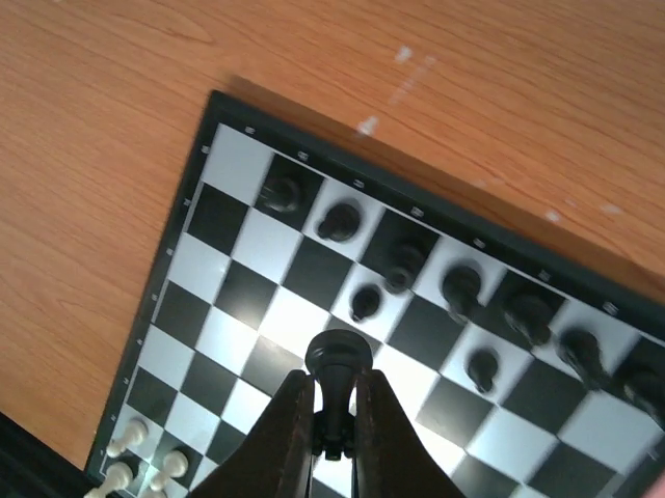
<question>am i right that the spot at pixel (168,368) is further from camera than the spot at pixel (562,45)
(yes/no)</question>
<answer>Yes.</answer>
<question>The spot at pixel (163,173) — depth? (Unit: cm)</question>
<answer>24.6</answer>
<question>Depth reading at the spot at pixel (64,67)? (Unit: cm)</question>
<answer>25.1</answer>
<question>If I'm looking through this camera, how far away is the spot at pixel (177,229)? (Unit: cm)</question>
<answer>23.1</answer>
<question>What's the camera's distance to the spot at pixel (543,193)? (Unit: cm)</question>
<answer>19.3</answer>
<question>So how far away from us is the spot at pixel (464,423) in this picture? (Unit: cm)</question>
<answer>20.6</answer>
